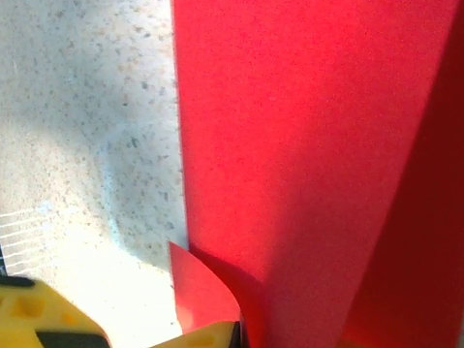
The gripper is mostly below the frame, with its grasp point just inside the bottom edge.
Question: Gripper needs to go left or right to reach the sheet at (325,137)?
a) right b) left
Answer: a

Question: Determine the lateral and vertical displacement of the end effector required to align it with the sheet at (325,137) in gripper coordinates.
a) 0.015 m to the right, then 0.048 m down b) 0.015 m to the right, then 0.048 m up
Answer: b

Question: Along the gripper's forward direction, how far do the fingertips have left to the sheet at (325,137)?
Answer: 0.010 m

